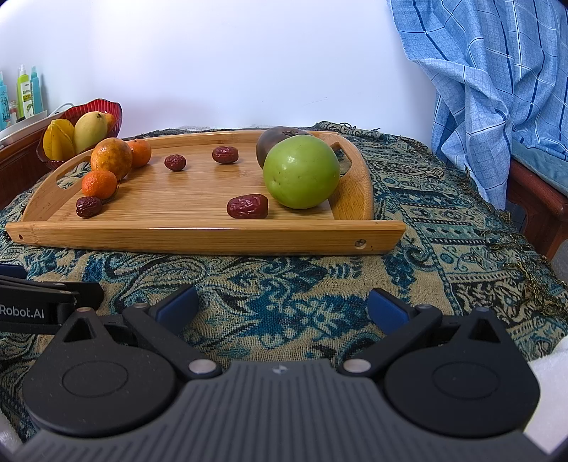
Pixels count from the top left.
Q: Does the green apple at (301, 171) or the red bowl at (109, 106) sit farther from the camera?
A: the red bowl
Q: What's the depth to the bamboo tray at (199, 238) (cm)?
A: 16.8 centimetres
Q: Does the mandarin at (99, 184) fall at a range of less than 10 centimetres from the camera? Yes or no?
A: no
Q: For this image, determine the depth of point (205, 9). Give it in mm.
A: 459 millimetres
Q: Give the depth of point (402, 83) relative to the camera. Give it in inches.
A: 21.5 inches
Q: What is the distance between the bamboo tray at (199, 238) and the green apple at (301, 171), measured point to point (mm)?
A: 83 millimetres
